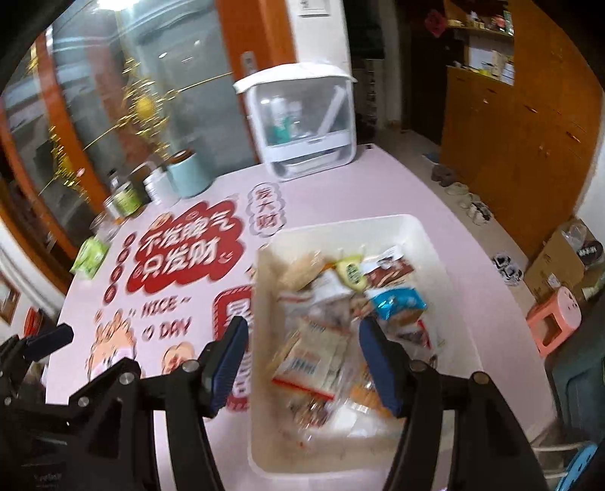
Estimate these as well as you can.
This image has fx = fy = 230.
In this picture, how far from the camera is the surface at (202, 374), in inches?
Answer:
2.7 in
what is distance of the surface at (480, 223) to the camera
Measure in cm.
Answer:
131.0 cm
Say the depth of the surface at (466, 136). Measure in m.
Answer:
1.302 m
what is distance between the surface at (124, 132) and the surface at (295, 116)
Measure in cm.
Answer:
56.6 cm
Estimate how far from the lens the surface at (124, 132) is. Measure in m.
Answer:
0.494 m
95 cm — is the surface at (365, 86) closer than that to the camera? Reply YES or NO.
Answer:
NO
